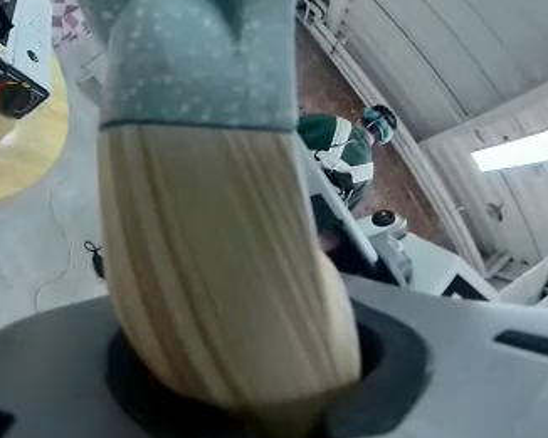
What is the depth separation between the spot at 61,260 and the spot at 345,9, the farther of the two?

My estimate is 130.4 cm.

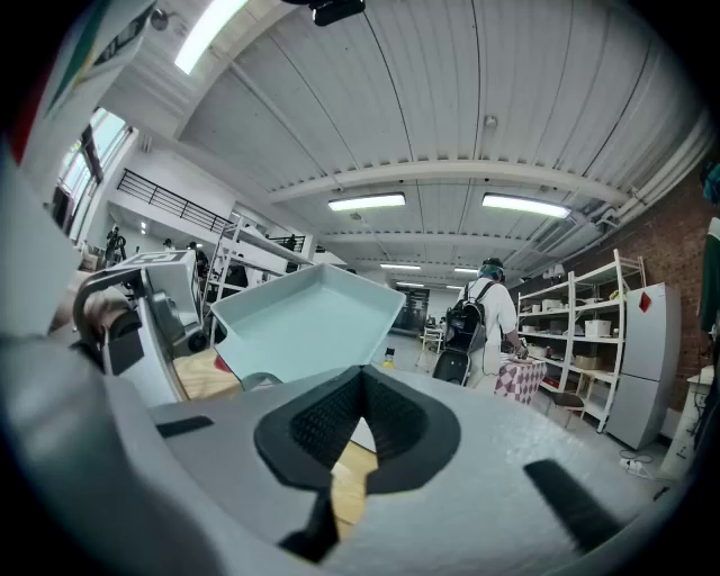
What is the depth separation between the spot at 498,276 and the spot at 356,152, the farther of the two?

My estimate is 66.3 cm.

